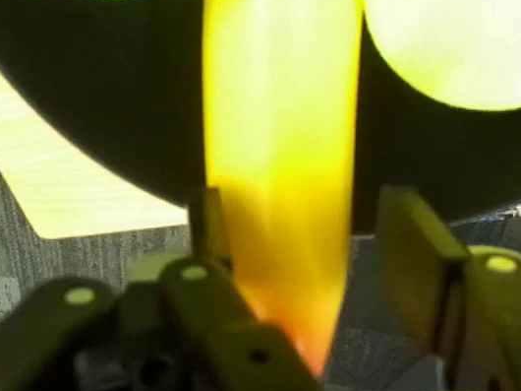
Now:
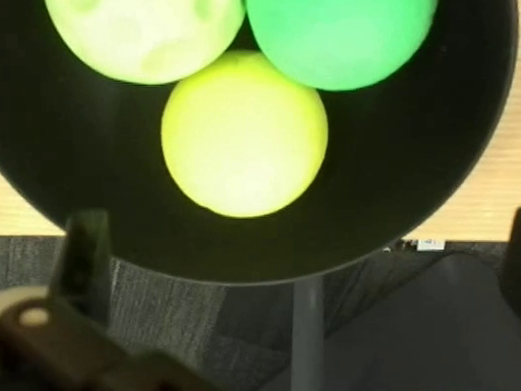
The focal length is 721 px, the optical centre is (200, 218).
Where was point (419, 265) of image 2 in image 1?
out of view
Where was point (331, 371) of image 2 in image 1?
hidden
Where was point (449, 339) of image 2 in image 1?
out of view
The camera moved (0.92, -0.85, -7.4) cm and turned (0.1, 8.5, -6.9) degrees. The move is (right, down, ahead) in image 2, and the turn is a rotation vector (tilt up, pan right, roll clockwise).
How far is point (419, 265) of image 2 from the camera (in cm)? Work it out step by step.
Match in image 1: out of view, so can't triangulate
Depth by eye ~ 150.8 cm
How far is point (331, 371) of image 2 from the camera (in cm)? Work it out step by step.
Match in image 1: hidden, so can't triangulate
Depth by eye ~ 156.1 cm
